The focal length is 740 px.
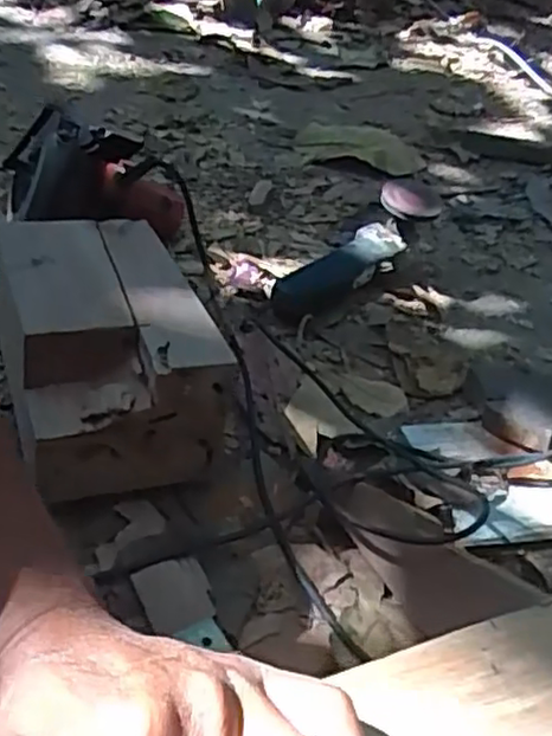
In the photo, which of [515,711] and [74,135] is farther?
[74,135]

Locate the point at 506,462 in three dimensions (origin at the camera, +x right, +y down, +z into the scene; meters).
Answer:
(0.228, 0.091, 0.779)

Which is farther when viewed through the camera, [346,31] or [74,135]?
[346,31]

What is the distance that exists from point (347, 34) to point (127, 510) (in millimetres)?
1545

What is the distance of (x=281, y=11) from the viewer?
180.4cm

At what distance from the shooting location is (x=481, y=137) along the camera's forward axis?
4.741 feet

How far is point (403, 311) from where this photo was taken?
1003 millimetres

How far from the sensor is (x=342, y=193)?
1207 millimetres

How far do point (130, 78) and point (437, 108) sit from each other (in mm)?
642

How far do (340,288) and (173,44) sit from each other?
986 millimetres

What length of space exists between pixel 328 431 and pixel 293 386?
8.1cm

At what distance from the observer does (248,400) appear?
823 mm

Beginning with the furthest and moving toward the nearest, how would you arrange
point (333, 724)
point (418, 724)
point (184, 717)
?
point (418, 724), point (333, 724), point (184, 717)

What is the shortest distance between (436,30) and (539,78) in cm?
31.7

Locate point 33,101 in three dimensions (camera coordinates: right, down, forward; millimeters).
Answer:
(-427, -472, 1243)

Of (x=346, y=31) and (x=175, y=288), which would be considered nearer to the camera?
(x=175, y=288)

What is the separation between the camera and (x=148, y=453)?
26.44 inches

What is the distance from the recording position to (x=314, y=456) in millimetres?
778

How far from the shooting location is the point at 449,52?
1836 millimetres

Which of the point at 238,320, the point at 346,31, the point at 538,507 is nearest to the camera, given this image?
the point at 538,507

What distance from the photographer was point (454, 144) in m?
1.387

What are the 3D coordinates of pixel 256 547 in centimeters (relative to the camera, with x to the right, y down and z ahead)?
(-1.9, 16.0, 68.7)

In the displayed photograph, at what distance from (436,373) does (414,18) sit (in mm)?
1448
